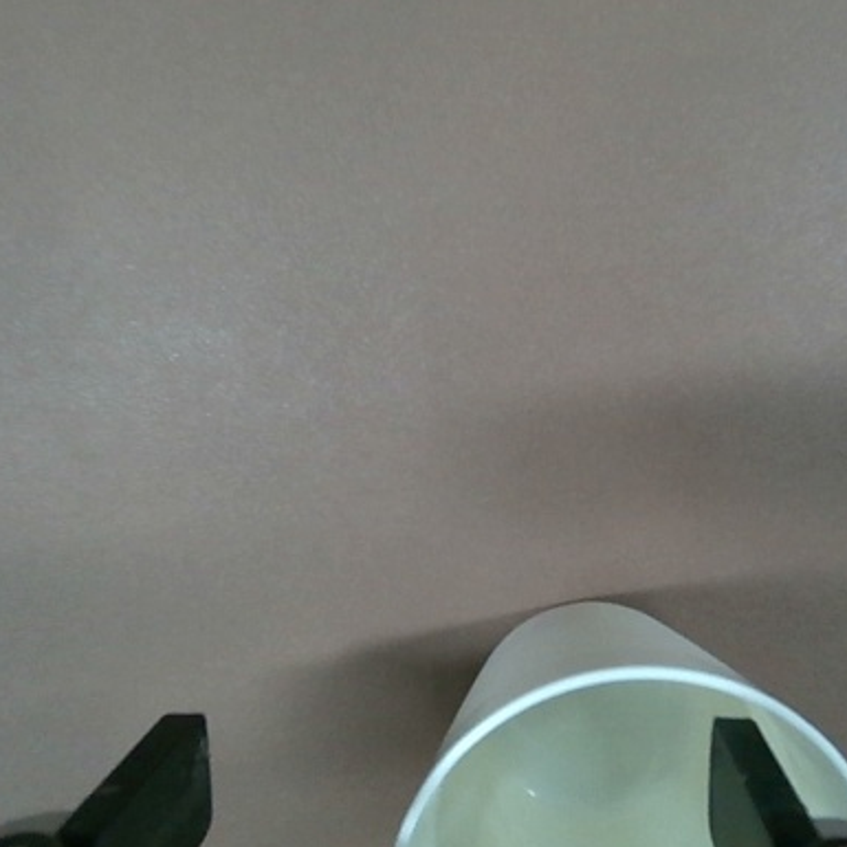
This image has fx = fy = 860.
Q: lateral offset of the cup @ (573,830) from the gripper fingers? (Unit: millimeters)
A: Looks like 25 millimeters to the right.
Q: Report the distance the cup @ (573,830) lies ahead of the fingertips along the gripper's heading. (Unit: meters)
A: About 0.037 meters, forward only.
